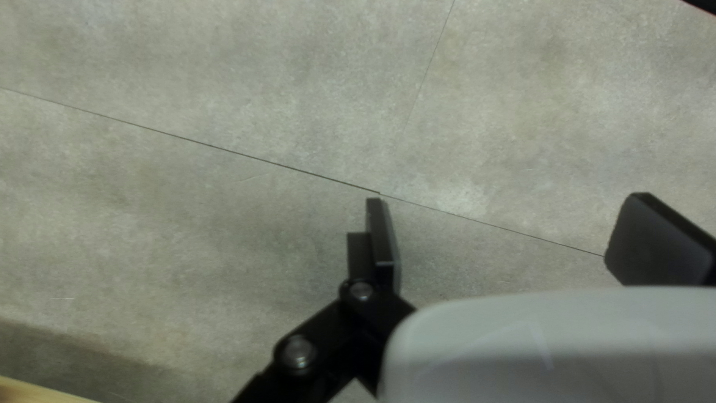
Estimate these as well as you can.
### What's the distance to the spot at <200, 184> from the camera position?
Approx. 26.7 centimetres

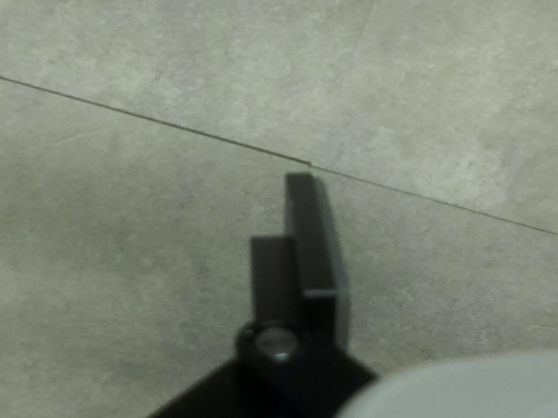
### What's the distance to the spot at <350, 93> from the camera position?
Approx. 26.7 centimetres

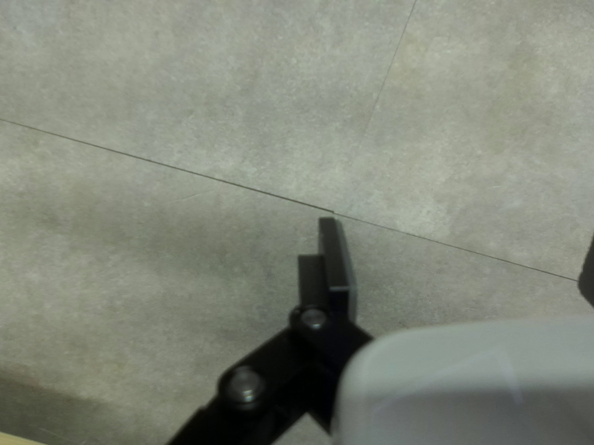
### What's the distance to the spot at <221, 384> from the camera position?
Approx. 9.6 centimetres

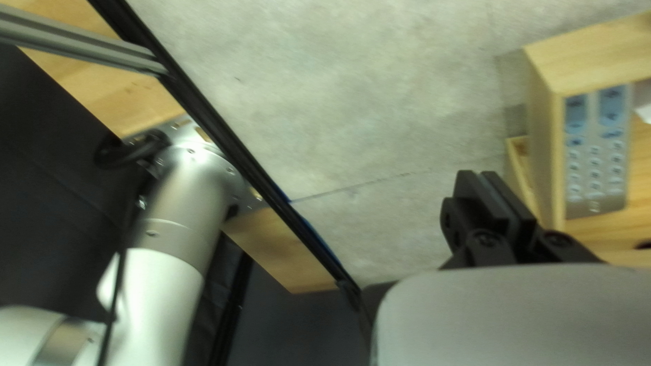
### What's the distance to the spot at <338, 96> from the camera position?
Approx. 39.9 centimetres

